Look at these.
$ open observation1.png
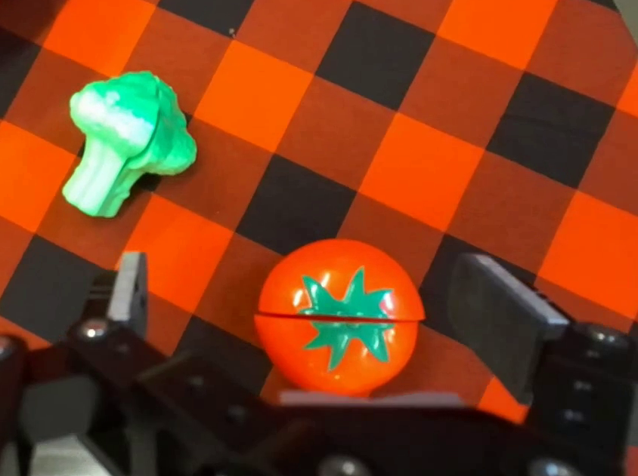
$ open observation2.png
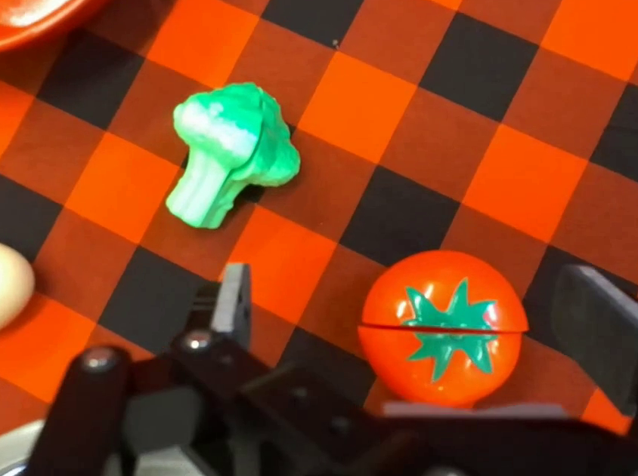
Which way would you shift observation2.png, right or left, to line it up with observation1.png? left
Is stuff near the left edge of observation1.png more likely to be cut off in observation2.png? no
